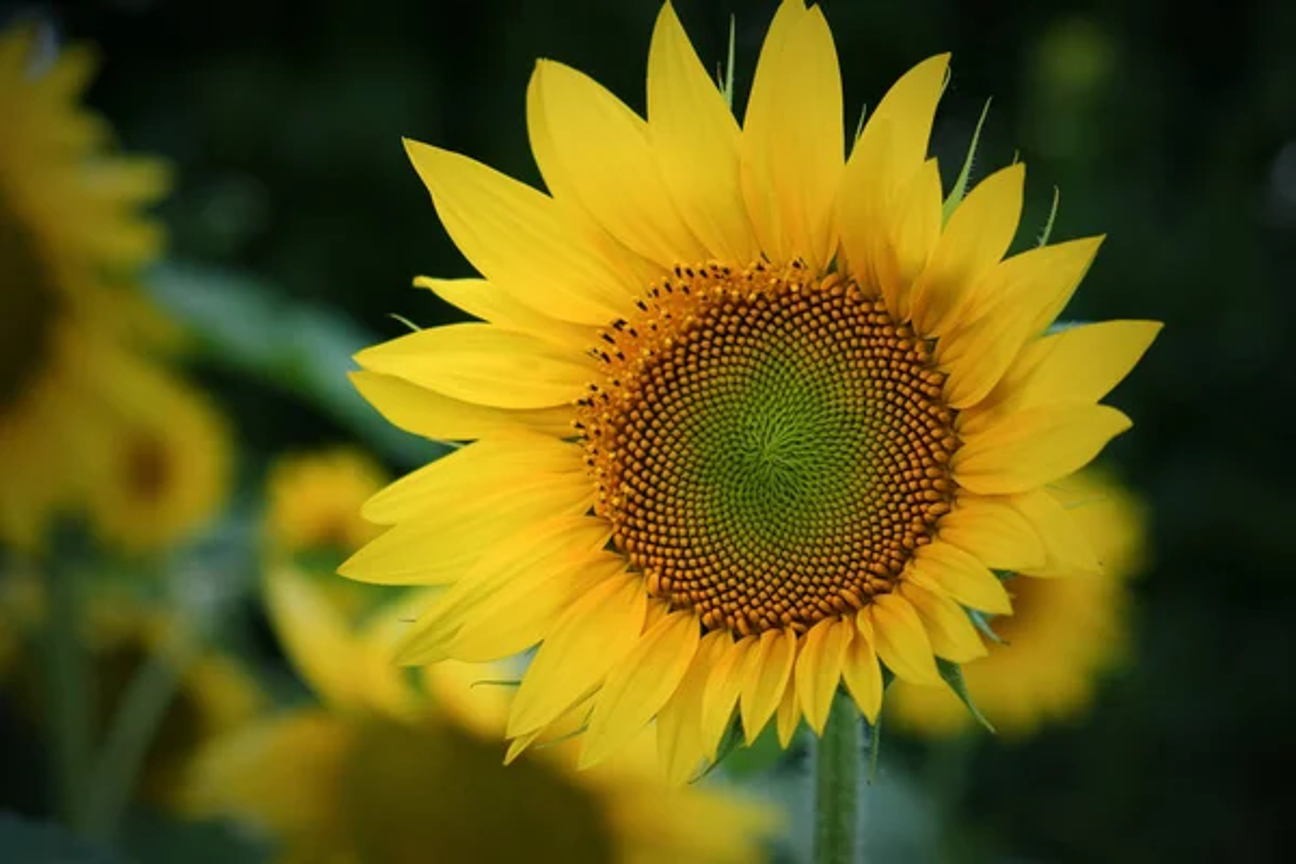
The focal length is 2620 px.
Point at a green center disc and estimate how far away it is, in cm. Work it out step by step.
Pixel: (767, 446)
Edges: (621, 325), (901, 562)
Span in the image = √((901 - 621)² + (562 - 325)²) = 367 px
Actual span ≈ 9.8 cm
Depth = focal length · actual span / span in the image = 2620 · 9.8 / 367 = 70.0 cm
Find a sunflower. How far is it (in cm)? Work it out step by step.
Pixel: (1048, 629)
Edges: (942, 735), (1141, 506)
Span in the image = √((1141 - 942)² + (735 - 506)²) = 303 px
Actual span ≈ 14.8 cm
Depth = focal length · actual span / span in the image = 2620 · 14.8 / 303 = 128.0 cm
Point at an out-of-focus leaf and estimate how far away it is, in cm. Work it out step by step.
Pixel: (281, 348)
Edges: (160, 266), (443, 454)
Span in the image = √((443 - 160)² + (454 - 266)²) = 340 px
Actual span ≈ 13.8 cm
Depth = focal length · actual span / span in the image = 2620 · 13.8 / 340 = 106.3 cm
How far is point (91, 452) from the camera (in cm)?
116.4
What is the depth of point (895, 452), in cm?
68.7
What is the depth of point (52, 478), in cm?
115.0
